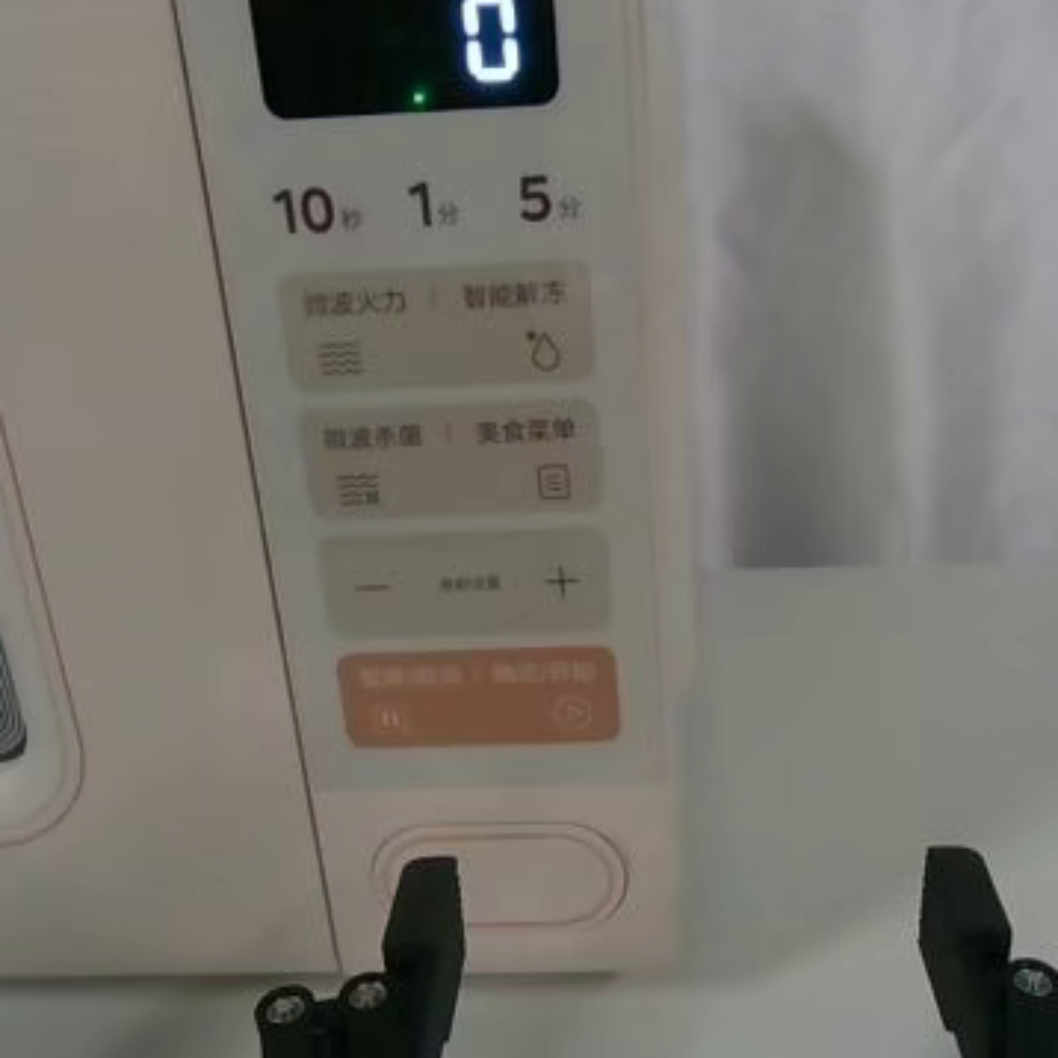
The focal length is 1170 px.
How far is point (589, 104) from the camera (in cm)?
20.3
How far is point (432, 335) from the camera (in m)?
0.22
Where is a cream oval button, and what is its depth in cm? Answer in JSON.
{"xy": [530, 876], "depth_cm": 26.1}
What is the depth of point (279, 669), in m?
0.24
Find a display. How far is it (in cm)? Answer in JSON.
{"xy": [450, 33], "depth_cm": 19.9}
